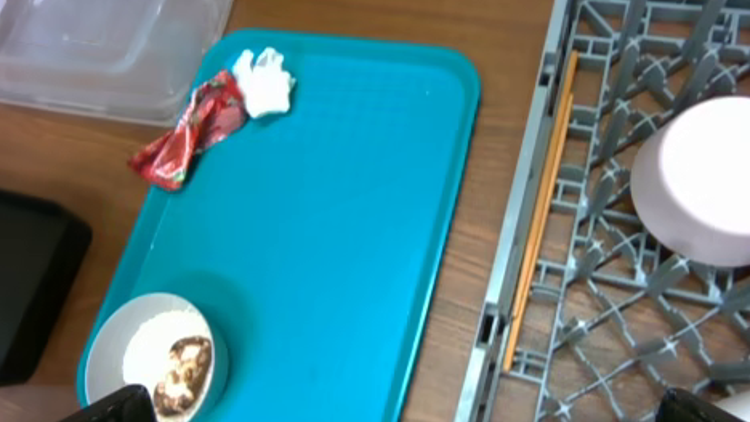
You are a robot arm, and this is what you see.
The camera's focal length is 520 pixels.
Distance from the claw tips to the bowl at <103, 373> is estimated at 0.45m.
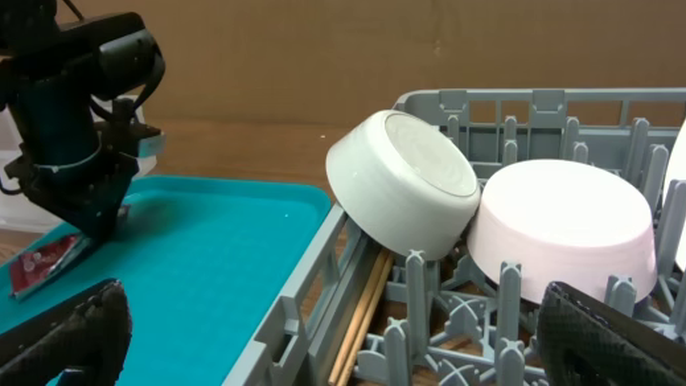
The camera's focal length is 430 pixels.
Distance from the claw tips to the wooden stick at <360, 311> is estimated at 0.21m.
